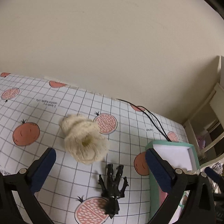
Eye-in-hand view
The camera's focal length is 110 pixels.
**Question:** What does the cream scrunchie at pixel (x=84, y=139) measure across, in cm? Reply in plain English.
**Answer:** The physical width of the cream scrunchie at pixel (x=84, y=139) comes out to 8.0 centimeters.

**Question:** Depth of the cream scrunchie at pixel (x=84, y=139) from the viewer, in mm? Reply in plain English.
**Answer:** In this image, the depth of the cream scrunchie at pixel (x=84, y=139) is roughly 197 millimeters.

